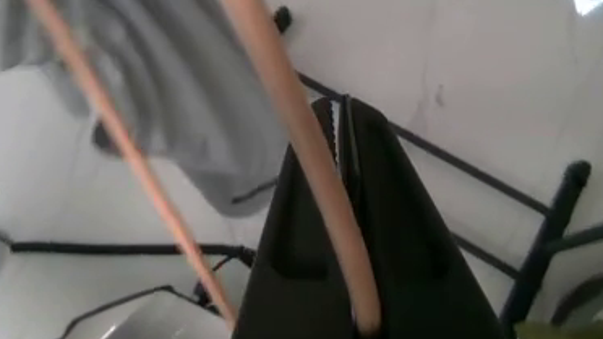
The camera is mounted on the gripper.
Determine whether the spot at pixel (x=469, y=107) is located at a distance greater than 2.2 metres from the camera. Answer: No.
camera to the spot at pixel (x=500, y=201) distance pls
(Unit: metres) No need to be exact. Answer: Roughly 1.09 metres.
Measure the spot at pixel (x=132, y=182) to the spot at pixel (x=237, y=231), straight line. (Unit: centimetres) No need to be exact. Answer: Roughly 26 centimetres.
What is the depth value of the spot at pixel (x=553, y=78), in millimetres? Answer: Roughly 1165 millimetres.
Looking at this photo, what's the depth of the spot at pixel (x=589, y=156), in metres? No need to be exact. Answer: Roughly 1.12 metres.
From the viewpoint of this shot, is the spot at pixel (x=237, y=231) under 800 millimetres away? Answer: No.
